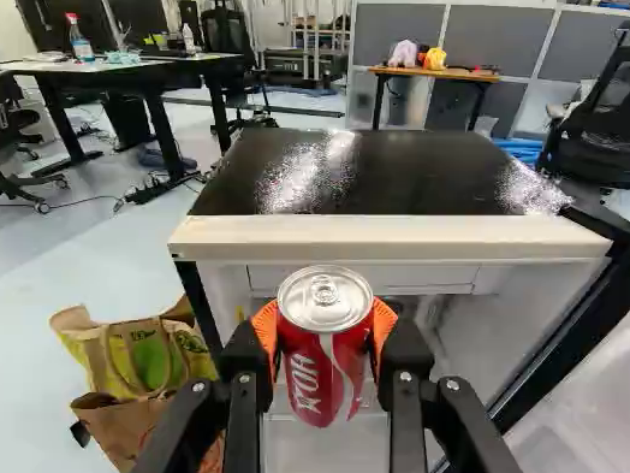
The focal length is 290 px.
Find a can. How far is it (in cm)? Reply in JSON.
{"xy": [326, 301], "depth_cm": 17.3}
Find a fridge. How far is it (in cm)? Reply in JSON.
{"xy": [542, 299], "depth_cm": 35.1}
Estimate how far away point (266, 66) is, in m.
5.185
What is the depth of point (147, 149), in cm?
268.9
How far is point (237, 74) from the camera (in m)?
2.497
